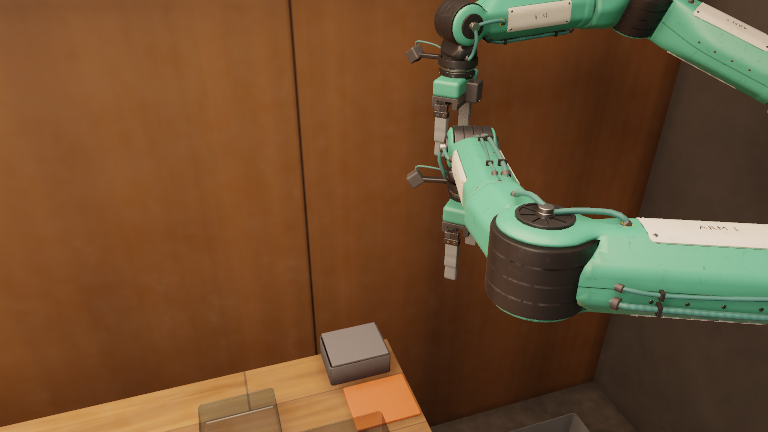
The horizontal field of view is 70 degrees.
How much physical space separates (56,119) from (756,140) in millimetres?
1549

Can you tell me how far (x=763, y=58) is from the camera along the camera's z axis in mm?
911

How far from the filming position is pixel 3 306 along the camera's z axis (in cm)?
119.9

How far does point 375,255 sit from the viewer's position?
146.0 centimetres

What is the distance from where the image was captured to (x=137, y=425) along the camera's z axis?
1033 mm

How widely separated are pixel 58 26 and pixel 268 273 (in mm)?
694

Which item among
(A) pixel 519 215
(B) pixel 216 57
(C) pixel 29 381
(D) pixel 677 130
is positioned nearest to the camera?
(A) pixel 519 215

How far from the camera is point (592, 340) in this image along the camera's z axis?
6.417ft

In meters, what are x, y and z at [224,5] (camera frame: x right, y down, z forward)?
(-0.309, -0.407, 1.053)

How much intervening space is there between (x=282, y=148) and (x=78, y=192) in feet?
1.414

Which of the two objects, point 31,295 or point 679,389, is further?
point 679,389

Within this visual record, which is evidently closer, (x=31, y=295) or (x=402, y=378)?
(x=402, y=378)

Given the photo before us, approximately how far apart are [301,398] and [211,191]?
0.495 meters

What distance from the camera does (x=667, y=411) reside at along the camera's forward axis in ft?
5.672

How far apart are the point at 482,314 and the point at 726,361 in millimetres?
670

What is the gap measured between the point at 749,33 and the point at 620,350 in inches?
49.88

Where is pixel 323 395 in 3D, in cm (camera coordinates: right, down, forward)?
(-12.2, 36.2, 109.9)

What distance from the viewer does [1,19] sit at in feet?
3.120

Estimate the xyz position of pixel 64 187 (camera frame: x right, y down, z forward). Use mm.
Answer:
(-657, -59, 1120)

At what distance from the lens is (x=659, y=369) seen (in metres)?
1.734

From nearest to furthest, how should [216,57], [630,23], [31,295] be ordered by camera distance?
[630,23]
[216,57]
[31,295]

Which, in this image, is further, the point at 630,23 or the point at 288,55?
the point at 288,55

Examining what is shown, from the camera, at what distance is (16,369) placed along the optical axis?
1.283 m
